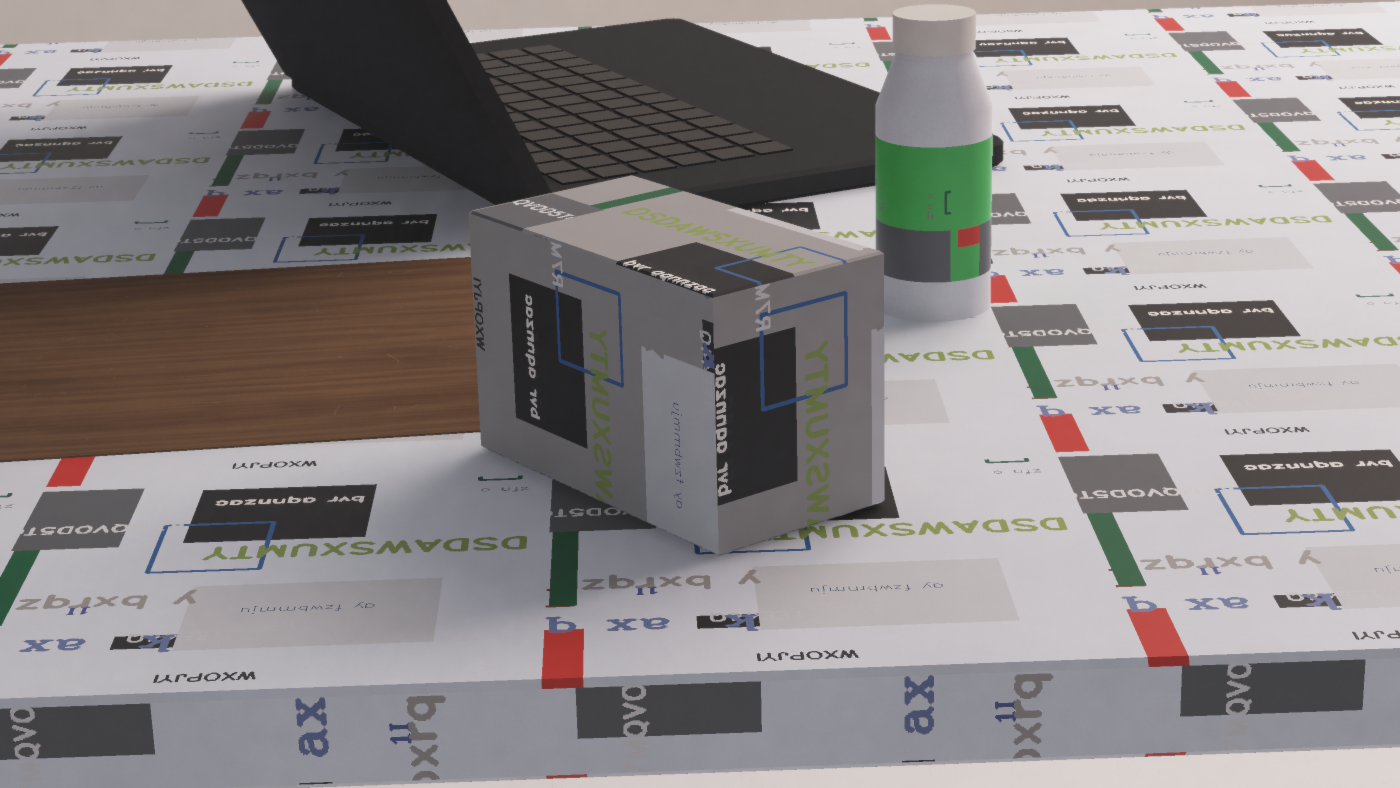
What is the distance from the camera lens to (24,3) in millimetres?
3365

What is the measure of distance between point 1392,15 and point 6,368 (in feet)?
2.777

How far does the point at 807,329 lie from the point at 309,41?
567 millimetres

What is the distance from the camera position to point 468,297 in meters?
1.038

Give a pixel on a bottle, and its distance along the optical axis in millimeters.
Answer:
(934,168), 978 millimeters

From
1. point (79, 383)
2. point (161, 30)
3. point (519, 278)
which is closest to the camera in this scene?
point (519, 278)

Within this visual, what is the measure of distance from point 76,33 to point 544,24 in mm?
613

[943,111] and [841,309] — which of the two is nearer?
[841,309]

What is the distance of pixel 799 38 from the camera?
148.0 cm

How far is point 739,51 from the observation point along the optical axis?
139.5cm

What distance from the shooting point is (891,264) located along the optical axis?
3.275ft

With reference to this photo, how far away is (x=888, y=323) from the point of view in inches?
39.25

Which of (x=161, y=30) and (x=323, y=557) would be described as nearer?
(x=323, y=557)

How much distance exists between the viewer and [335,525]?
82.2cm

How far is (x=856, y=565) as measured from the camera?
0.782 metres

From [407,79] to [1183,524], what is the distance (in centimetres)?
48.3

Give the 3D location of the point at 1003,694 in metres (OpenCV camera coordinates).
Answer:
(0.080, 0.080, 0.719)

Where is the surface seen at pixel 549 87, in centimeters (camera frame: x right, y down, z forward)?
(-7.3, -14.9, 132.3)
